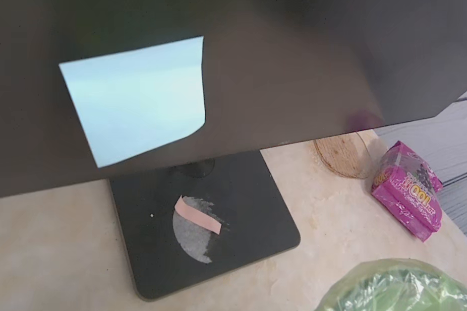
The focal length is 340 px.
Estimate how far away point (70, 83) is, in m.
0.171
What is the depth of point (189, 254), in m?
0.411
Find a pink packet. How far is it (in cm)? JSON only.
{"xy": [407, 186], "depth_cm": 63.5}
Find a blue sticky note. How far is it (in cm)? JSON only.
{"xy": [135, 91], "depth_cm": 19.5}
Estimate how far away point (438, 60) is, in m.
0.343
